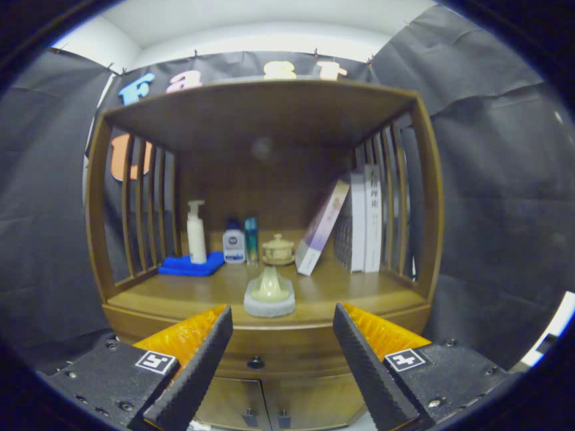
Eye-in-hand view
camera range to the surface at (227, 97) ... 29.0 cm
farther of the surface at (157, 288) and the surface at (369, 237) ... the surface at (369, 237)
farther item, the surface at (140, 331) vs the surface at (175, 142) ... the surface at (175, 142)
